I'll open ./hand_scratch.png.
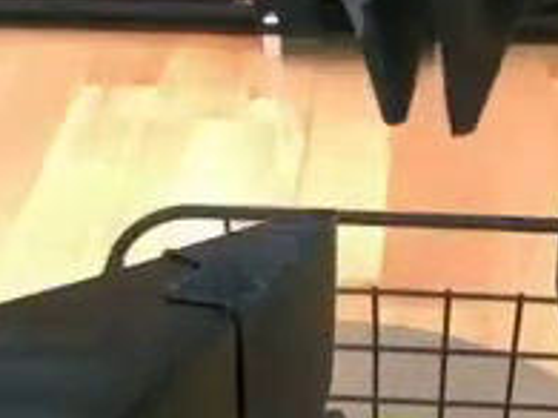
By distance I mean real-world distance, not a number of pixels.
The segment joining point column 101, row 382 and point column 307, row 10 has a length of fifty-three centimetres.
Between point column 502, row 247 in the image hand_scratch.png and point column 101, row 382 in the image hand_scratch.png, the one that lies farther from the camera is point column 502, row 247 in the image hand_scratch.png.
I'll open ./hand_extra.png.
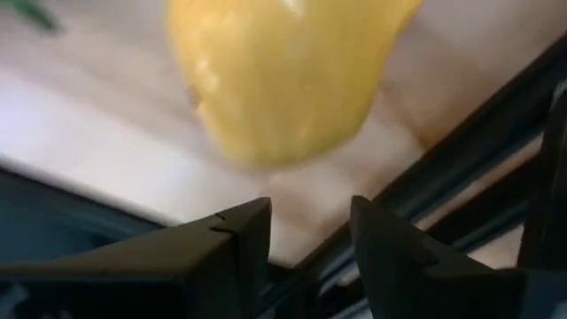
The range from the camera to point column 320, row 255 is twenty-two centimetres.
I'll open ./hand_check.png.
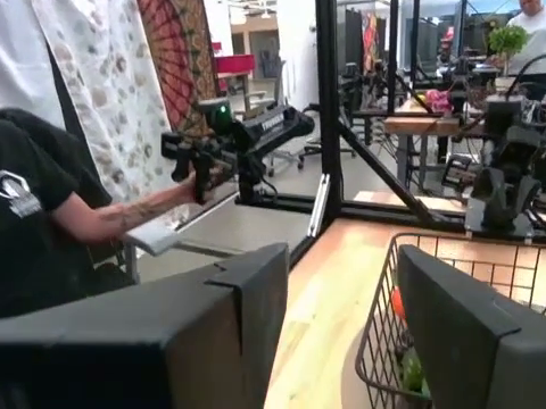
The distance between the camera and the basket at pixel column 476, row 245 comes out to seventy centimetres.
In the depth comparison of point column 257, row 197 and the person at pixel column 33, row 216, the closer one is the person at pixel column 33, row 216.
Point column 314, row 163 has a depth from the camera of three hundred sixty-two centimetres.
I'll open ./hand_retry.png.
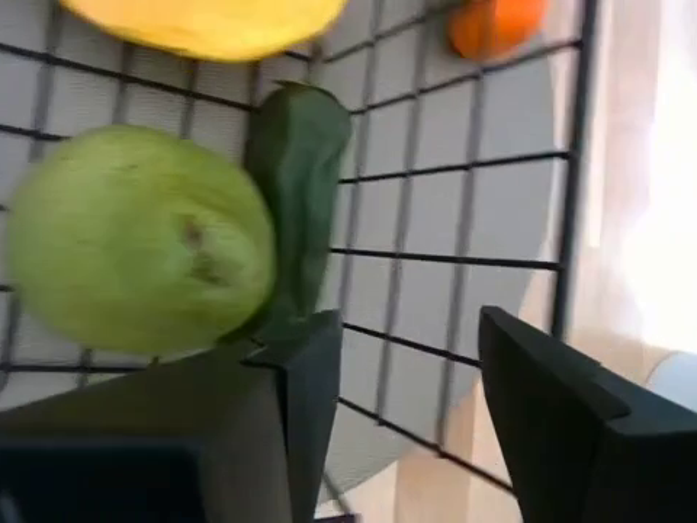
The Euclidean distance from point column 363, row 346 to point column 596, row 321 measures seventeen centimetres.
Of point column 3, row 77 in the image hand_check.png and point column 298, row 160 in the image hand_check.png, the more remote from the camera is point column 298, row 160 in the image hand_check.png.
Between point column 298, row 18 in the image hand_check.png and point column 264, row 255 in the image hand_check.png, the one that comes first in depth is point column 264, row 255 in the image hand_check.png.
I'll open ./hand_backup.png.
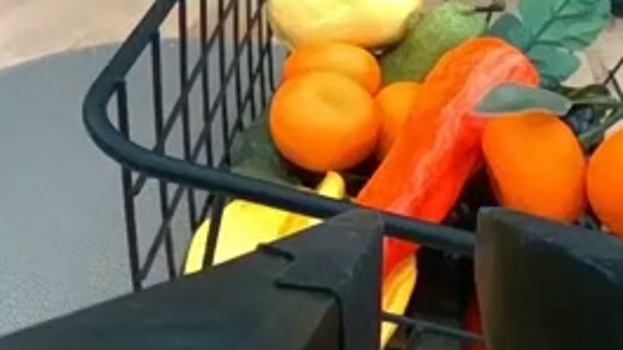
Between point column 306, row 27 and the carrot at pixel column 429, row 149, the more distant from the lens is point column 306, row 27.
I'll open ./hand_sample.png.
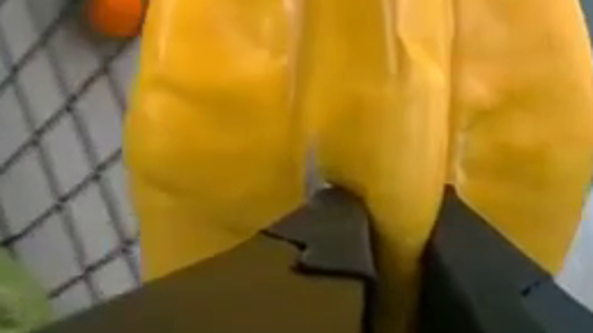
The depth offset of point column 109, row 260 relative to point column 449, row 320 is twenty-five centimetres.
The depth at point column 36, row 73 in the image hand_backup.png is forty centimetres.
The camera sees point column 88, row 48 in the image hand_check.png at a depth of two hundred twenty-eight centimetres.
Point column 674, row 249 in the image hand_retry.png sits thirty-three centimetres from the camera.
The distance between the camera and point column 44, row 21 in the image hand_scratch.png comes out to sixty centimetres.
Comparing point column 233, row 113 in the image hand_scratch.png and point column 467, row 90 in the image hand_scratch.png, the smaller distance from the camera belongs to point column 467, row 90 in the image hand_scratch.png.
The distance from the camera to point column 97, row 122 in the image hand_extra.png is sixteen centimetres.
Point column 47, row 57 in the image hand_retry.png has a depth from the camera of eighteen centimetres.
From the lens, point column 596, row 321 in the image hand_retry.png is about thirty centimetres away.
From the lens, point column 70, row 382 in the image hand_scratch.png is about five centimetres away.
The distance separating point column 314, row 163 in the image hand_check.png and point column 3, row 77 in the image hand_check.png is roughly two hundred forty-four centimetres.
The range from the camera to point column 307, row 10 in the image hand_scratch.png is fifty-six centimetres.
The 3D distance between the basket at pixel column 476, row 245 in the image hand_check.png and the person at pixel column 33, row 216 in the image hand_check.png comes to eighty-five centimetres.
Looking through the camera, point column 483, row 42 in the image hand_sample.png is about ten centimetres away.
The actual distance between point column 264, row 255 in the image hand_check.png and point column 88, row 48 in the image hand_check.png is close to two hundred sixty-two centimetres.
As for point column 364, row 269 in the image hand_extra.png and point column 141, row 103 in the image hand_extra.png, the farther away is point column 141, row 103 in the image hand_extra.png.
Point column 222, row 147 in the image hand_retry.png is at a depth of twenty centimetres.
